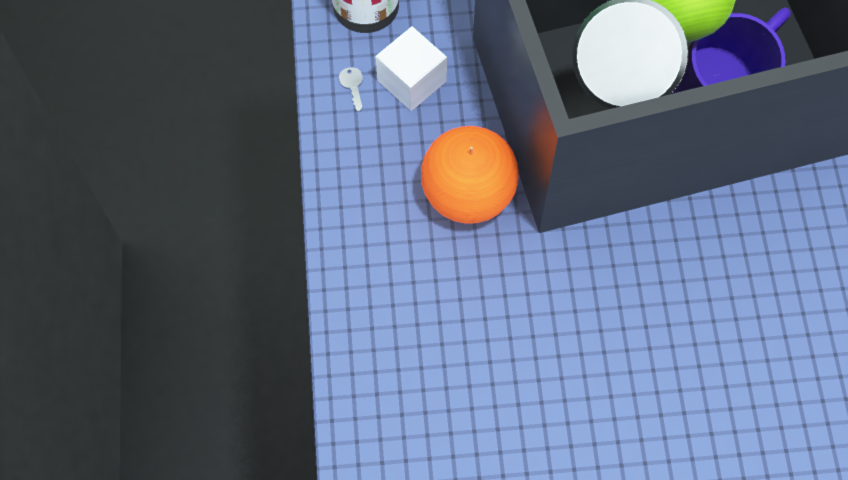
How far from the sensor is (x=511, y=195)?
101.4 cm

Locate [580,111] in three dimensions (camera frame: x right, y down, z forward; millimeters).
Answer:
(137, -113, 1090)

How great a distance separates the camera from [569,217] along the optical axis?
3.390 ft

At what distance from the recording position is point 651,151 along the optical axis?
3.140ft

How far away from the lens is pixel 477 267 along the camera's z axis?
103.5 centimetres

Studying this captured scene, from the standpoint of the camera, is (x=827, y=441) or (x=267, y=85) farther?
(x=267, y=85)

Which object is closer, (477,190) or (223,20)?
(477,190)

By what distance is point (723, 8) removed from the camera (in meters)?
0.948

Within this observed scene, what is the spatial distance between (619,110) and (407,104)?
0.808ft

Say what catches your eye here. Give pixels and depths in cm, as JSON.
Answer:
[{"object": "key", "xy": [352, 84], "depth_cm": 110.2}, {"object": "can", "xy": [629, 53], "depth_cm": 92.2}]

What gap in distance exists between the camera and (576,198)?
100.1 cm

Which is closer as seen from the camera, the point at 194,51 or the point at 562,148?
the point at 562,148

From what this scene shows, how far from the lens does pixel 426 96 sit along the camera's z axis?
1095 millimetres

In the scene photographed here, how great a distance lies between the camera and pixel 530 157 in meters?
1.003

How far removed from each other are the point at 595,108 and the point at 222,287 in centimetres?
86.4

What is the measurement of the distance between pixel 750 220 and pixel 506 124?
0.222 m

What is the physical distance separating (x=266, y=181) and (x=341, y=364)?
35.93 inches

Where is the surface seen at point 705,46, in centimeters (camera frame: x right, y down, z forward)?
(24.3, -16.7, 107.1)
